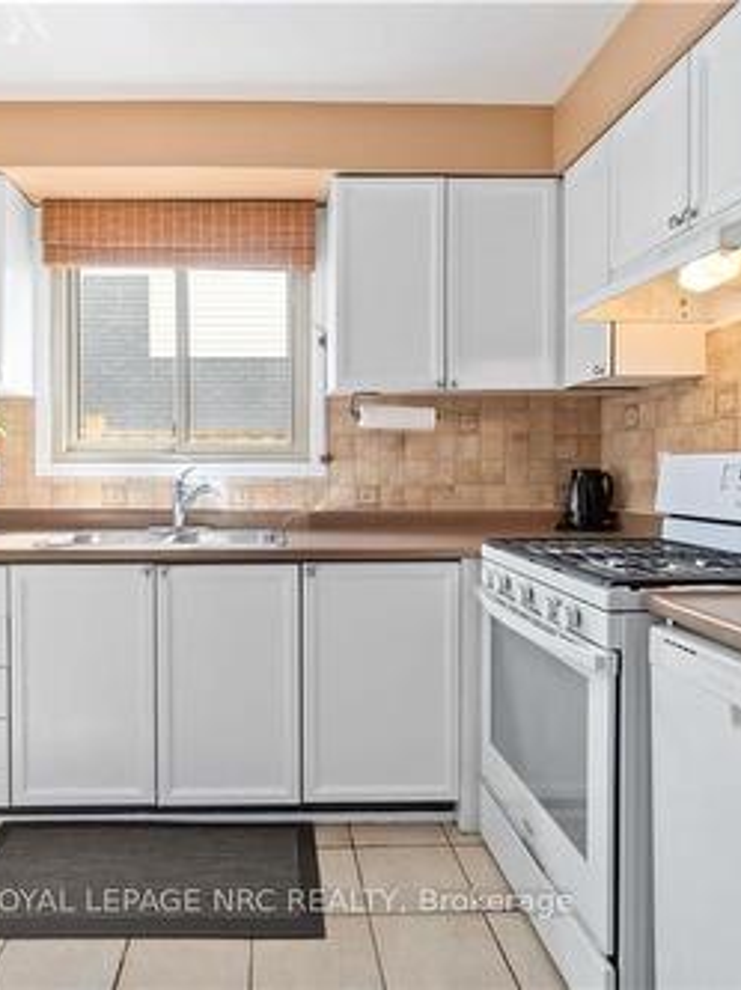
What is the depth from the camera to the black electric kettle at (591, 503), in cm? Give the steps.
Edges: (587, 466), (587, 532)
True span across the view ~ 23.4 cm
Apparent span = 532 - 466 = 66 px
Focal length ~ 850 px
Depth = focal length * true span / apparent span = 850 * 23.4 / 66 = 301.4 cm
